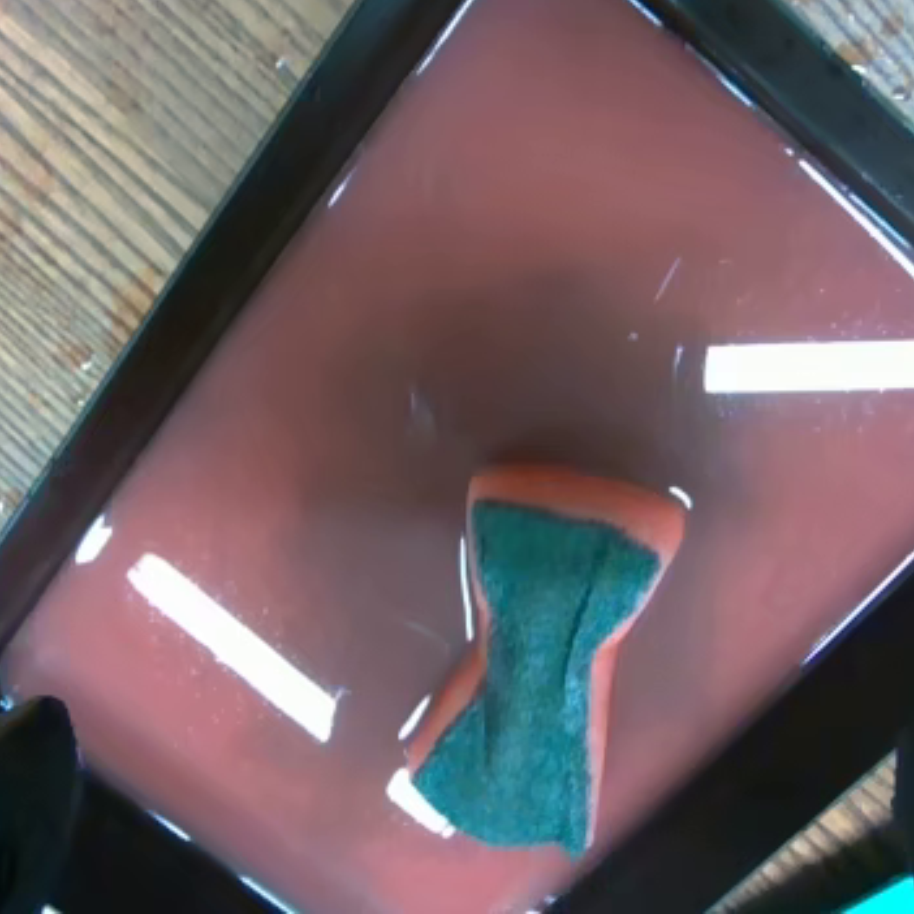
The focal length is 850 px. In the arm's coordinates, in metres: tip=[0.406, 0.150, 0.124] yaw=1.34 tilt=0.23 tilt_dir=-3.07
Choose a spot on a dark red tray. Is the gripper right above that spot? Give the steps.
Dark red tray: at (253, 423)
Where the gripper would land: (518, 490)
Gap right in the image ≈ -0.069 m
Gap up in the image ≈ 0.010 m
Image right, in the arm's axes = (cos(yaw), sin(yaw)) = (cos(1.34), sin(1.34)) = (0.229, 0.973)
Image up, in the arm's axes = (-sin(yaw), cos(yaw)) = (-0.973, 0.229)
Move = gap right × image right + gap up × image up = -0.069 × (0.229, 0.973) + 0.010 × (-0.973, 0.229) = (-0.026, -0.065) m
New position = tip + move = (0.406, 0.150) + (-0.026, -0.065) = (0.380, 0.085) m
Length of the move = √((-0.026)² + (-0.065)²) = 0.070 m
Lined up (within 0.02 m)? 0.070 ≥ 0.02, so no
